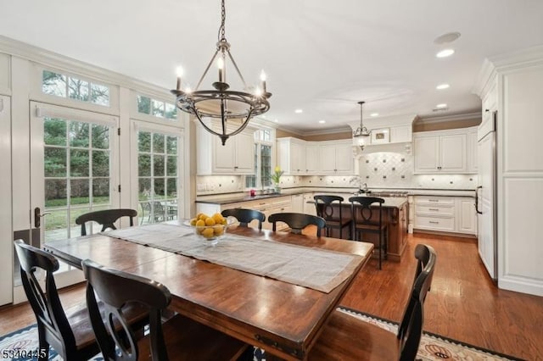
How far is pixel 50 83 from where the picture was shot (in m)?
2.83

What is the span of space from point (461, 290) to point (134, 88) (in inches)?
189

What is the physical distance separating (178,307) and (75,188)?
8.98ft

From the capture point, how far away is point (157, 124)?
3.80 m

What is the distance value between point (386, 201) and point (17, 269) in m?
4.70

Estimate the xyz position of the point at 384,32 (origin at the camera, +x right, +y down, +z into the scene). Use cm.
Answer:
(107, -139, 240)

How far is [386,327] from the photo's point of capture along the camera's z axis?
88.0 inches

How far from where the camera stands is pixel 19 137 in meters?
2.59

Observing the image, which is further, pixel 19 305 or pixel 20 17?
pixel 19 305

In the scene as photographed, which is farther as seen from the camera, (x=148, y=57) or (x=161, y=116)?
(x=161, y=116)

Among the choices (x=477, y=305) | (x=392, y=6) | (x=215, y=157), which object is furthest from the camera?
(x=215, y=157)

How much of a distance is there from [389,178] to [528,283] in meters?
3.94

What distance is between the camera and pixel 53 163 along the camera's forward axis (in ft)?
9.37

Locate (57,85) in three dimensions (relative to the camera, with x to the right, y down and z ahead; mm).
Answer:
(-2411, -1074, 2873)

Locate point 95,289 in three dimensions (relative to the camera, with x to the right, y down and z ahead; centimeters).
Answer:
(-69, 43, 101)

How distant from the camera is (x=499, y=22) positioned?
7.40 ft

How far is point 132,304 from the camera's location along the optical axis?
1600 mm

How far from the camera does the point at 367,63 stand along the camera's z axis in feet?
10.0

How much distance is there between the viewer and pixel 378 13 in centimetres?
212

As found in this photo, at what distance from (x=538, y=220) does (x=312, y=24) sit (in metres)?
3.16

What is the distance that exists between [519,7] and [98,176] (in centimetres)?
452

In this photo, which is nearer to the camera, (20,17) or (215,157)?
(20,17)

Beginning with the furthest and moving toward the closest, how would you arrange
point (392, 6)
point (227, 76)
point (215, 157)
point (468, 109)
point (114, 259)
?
point (468, 109) → point (215, 157) → point (227, 76) → point (392, 6) → point (114, 259)
